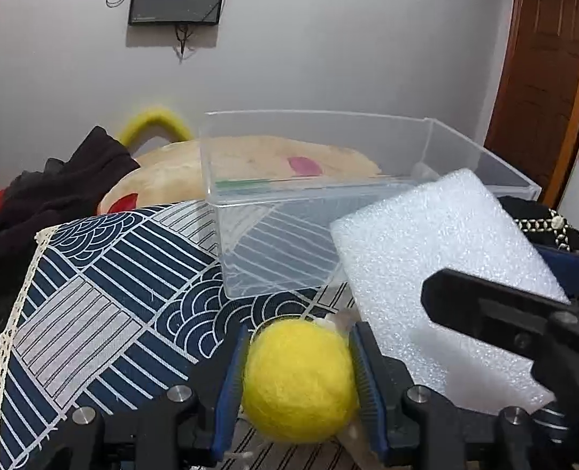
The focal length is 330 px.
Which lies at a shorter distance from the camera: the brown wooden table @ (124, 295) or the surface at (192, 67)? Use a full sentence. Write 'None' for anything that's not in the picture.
None
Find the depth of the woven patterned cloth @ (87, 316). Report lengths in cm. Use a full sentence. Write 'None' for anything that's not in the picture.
The depth of the woven patterned cloth @ (87, 316) is 17.2 cm.
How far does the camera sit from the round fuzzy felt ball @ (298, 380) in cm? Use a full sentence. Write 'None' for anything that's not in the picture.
Relative to the camera, the round fuzzy felt ball @ (298, 380) sits at a depth of 9.5 cm.
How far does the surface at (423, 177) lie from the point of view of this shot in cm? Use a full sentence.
The distance between the camera and the surface at (423, 177) comes out to 35.1 cm.
